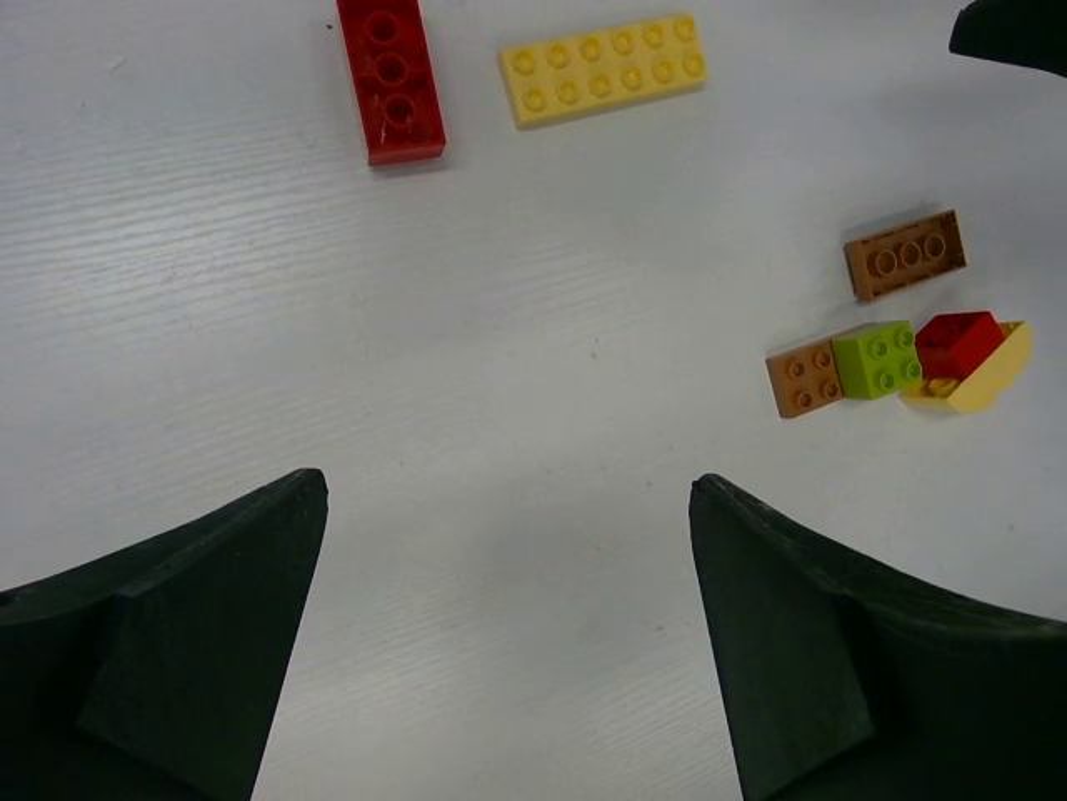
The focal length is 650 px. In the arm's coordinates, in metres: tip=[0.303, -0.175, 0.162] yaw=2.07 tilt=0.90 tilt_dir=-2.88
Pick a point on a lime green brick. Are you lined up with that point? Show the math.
Lime green brick: pixel (879, 366)
Going straight down, the gripper lands at: (423, 443)
Gap right in the picture ≈ 0.214 m
Gap up in the picture ≈ 0.035 m
Picture right, in the arm's axes = (cos(yaw), sin(yaw)) = (cos(2.07), sin(2.07)) = (-0.479, 0.878)
Picture up, in the arm's axes = (-sin(yaw), cos(yaw)) = (-0.878, -0.479)
Move = gap right * picture right + gap up * picture up = 0.214 * (-0.479, 0.878) + 0.035 * (-0.878, -0.479) = (-0.133, 0.171) m
Goal = tip + move = (0.303, -0.175) + (-0.133, 0.171) = (0.170, -0.004) m
Length of the move = sqrt((-0.133)^2 + 0.171^2) = 0.217 m
Lined up (within 0.02 m)? 0.217 >= 0.02, so no
